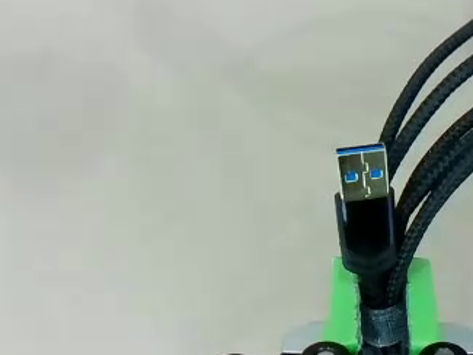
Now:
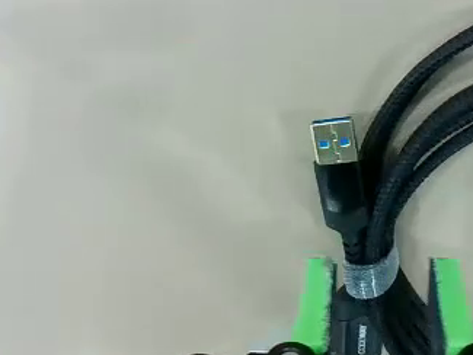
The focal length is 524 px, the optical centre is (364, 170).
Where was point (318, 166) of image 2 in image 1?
moved
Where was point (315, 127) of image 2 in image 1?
moved
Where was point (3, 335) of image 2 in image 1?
out of view
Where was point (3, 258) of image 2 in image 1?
out of view
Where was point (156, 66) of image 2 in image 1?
out of view
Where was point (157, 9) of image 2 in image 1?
out of view
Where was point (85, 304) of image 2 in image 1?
[13, 76]
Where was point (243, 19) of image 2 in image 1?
out of view
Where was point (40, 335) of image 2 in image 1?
out of view
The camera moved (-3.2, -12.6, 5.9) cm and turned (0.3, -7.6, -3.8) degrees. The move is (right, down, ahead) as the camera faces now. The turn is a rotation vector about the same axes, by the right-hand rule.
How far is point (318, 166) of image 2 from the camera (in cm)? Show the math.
In image 1: it moved, so can't triangulate
Estimated depth ≈ 15.0 cm
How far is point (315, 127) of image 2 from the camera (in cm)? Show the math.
In image 1: it moved, so can't triangulate
Estimated depth ≈ 15.0 cm
